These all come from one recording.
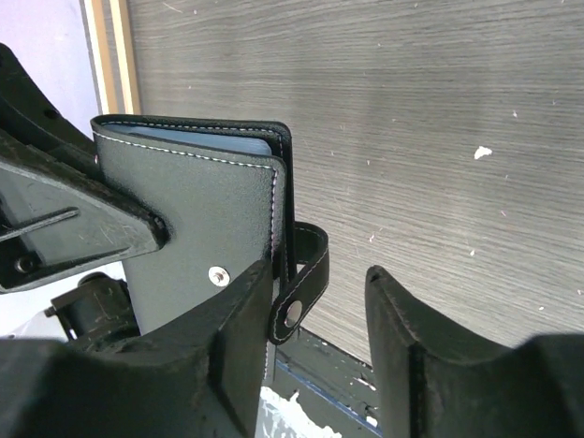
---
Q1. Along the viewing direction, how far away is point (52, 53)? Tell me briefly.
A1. The camera sees point (52, 53) at a depth of 0.623 meters.

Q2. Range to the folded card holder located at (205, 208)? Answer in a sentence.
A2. The distance between the lens and the folded card holder located at (205, 208) is 0.146 meters.

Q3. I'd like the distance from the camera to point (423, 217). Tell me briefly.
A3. In camera coordinates, point (423, 217) has a depth of 0.265 meters.

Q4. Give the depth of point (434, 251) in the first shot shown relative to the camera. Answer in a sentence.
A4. In camera coordinates, point (434, 251) in the first shot shown has a depth of 0.264 meters.

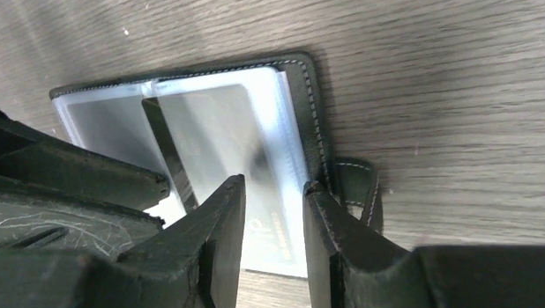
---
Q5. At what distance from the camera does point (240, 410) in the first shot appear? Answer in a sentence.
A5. From where the picture was taken, point (240, 410) in the first shot is about 0.090 meters away.

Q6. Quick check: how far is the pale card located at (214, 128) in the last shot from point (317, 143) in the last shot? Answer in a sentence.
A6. The actual distance between the pale card located at (214, 128) in the last shot and point (317, 143) in the last shot is close to 0.044 meters.

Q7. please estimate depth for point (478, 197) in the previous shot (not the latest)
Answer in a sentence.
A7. The estimated depth of point (478, 197) in the previous shot (not the latest) from the camera is 0.233 meters.

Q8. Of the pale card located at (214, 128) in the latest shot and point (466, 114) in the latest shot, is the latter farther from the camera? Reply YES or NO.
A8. NO

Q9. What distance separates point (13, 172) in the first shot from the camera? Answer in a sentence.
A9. Relative to the camera, point (13, 172) in the first shot sits at a depth of 0.167 meters.

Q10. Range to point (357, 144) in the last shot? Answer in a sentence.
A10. Point (357, 144) in the last shot lies at roughly 0.137 meters from the camera.

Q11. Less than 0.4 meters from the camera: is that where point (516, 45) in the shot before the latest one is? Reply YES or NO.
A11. YES

